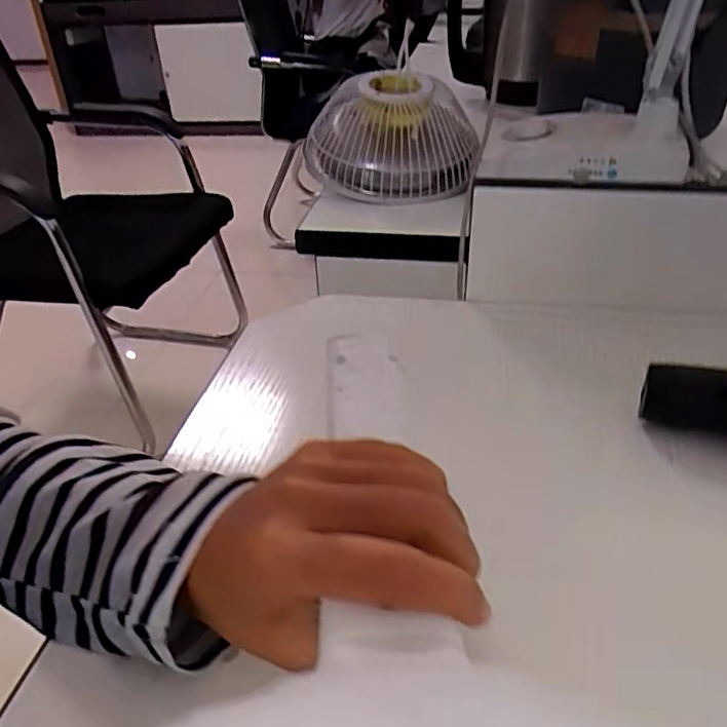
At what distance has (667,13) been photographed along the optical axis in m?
0.557

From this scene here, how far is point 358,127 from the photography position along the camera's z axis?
2.376 ft

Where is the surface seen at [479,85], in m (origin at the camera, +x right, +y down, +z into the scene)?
(0.188, -0.451, 1.042)

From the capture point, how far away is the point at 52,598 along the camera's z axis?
0.261 m

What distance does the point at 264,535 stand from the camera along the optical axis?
0.193 m

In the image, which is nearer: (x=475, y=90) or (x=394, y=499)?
(x=394, y=499)

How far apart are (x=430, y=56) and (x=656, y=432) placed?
4.671 feet

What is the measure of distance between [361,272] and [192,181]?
1206mm

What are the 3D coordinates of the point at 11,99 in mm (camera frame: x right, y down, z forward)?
(-854, -642, 1558)

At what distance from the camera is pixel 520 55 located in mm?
988

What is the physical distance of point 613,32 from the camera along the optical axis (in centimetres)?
67.8

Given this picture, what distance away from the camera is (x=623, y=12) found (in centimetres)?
64.2

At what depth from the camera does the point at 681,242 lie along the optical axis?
432 millimetres

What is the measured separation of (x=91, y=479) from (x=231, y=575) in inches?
4.63

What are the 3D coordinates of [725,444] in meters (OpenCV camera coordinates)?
(0.191, 0.043, 0.339)

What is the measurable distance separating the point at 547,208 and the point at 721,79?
18.12 inches

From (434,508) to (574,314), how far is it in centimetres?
31.3

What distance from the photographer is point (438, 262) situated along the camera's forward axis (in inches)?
23.85

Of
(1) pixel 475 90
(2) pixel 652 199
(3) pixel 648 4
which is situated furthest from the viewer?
(1) pixel 475 90

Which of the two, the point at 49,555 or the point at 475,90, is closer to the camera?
the point at 49,555

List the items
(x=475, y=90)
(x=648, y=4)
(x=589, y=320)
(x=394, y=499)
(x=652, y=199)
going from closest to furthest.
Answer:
(x=394, y=499), (x=652, y=199), (x=589, y=320), (x=648, y=4), (x=475, y=90)

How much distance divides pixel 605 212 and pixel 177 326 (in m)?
1.778
